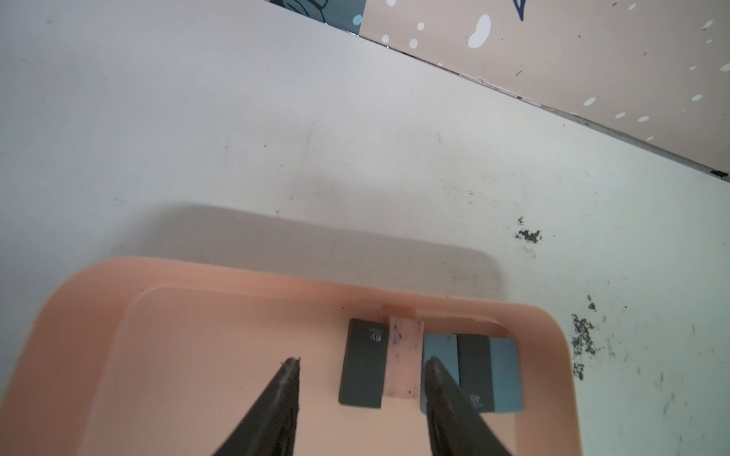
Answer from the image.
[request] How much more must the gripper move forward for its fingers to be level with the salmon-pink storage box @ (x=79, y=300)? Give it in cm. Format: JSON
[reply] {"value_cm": 2.4}
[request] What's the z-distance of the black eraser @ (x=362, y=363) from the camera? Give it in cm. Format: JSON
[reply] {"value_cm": 15.4}
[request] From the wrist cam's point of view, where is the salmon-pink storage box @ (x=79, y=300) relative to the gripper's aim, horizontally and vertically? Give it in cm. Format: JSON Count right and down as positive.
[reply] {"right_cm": -12.6, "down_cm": -1.0}
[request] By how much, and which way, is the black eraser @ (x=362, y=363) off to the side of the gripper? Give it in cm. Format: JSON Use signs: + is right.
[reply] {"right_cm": -0.1}
